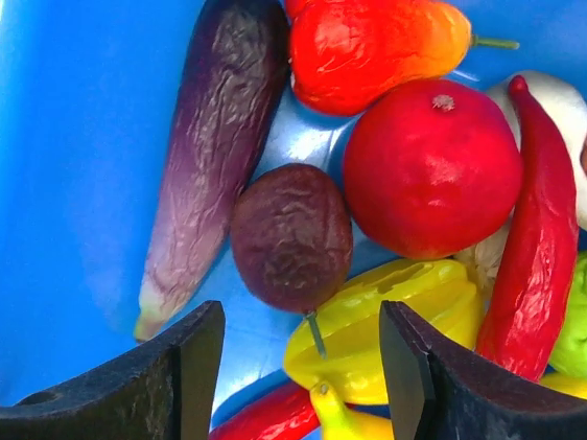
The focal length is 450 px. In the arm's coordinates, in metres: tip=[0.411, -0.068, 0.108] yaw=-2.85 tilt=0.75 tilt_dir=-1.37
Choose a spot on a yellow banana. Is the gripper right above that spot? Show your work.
Yellow banana: at (357, 433)
Where the gripper would land: (298, 288)
Gap right in the image ≈ 0.027 m
Gap up in the image ≈ -0.072 m
Image right, in the arm's axes = (cos(yaw), sin(yaw)) = (cos(-2.85), sin(-2.85)) = (-0.958, -0.287)
Image up, in the arm's axes = (-sin(yaw), cos(yaw)) = (0.287, -0.958)
Move = gap right * image right + gap up * image up = 0.027 * (-0.958, -0.287) + (-0.072) * (0.287, -0.958) = (-0.047, 0.061) m
Goal = tip + move = (0.411, -0.068) + (-0.047, 0.061) = (0.364, -0.007) m
Length of the move = sqrt((-0.047)^2 + 0.061^2) = 0.077 m
Lined up (within 0.02 m)? 0.077 >= 0.02, so no
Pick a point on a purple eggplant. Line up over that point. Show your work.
Purple eggplant: at (235, 78)
Where the gripper would land: (298, 288)
Gap right in the image ≈ -0.023 m
Gap up in the image ≈ 0.083 m
Image right, in the arm's axes = (cos(yaw), sin(yaw)) = (cos(-2.85), sin(-2.85)) = (-0.958, -0.287)
Image up, in the arm's axes = (-sin(yaw), cos(yaw)) = (0.287, -0.958)
Move = gap right * image right + gap up * image up = -0.023 * (-0.958, -0.287) + 0.083 * (0.287, -0.958) = (0.046, -0.073) m
Goal = tip + move = (0.411, -0.068) + (0.046, -0.073) = (0.457, -0.141) m
Length of the move = sqrt(0.046^2 + (-0.073)^2) = 0.086 m
Lined up already (within 0.02 m)? 0.086 >= 0.02, so no
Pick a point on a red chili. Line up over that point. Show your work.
Red chili: at (275, 422)
Where the gripper would land: (298, 288)
Gap right in the image ≈ -0.011 m
Gap up in the image ≈ -0.073 m
Image right, in the arm's axes = (cos(yaw), sin(yaw)) = (cos(-2.85), sin(-2.85)) = (-0.958, -0.287)
Image up, in the arm's axes = (-sin(yaw), cos(yaw)) = (0.287, -0.958)
Move = gap right * image right + gap up * image up = -0.011 * (-0.958, -0.287) + (-0.073) * (0.287, -0.958) = (-0.010, 0.073) m
Goal = tip + move = (0.411, -0.068) + (-0.010, 0.073) = (0.401, 0.005) m
Length of the move = sqrt((-0.010)^2 + 0.073^2) = 0.074 m
Lined up already (within 0.02 m)? 0.074 >= 0.02, so no
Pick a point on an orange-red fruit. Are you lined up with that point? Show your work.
Orange-red fruit: at (431, 154)
Where the gripper would land: (298, 288)
Gap right in the image ≈ 0.049 m
Gap up in the image ≈ 0.052 m
Image right, in the arm's axes = (cos(yaw), sin(yaw)) = (cos(-2.85), sin(-2.85)) = (-0.958, -0.287)
Image up, in the arm's axes = (-sin(yaw), cos(yaw)) = (0.287, -0.958)
Move = gap right * image right + gap up * image up = 0.049 * (-0.958, -0.287) + 0.052 * (0.287, -0.958) = (-0.032, -0.064) m
Goal = tip + move = (0.411, -0.068) + (-0.032, -0.064) = (0.379, -0.132) m
Length of the move = sqrt((-0.032)^2 + (-0.064)^2) = 0.072 m
Lined up (within 0.02 m)? 0.072 >= 0.02, so no
